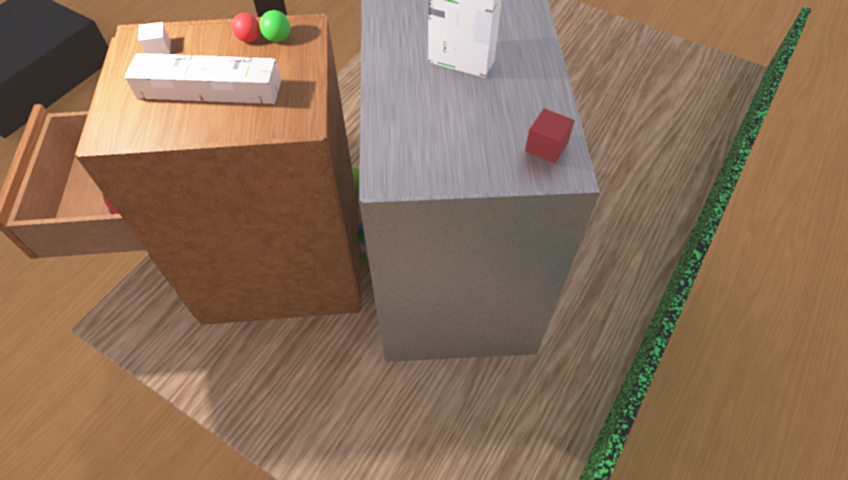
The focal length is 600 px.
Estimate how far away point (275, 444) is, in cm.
104.5
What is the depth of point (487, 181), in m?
0.729
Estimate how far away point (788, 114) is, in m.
2.763
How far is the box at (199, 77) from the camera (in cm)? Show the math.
True span ≈ 19.9 cm
Opposite edges: (126, 75), (280, 81)
Span in the image = √((280 - 126)² + (81 - 75)²) = 154 px
Depth = focal length · true span / span in the image = 600 · 19.9 / 154 = 77.5 cm
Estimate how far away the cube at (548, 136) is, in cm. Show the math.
True span ≈ 5.6 cm
Opposite edges: (540, 157), (558, 114)
Span in the image = √((558 - 540)² + (157 - 114)²) = 47 px
Depth = focal length · true span / span in the image = 600 · 5.6 / 47 = 71.5 cm
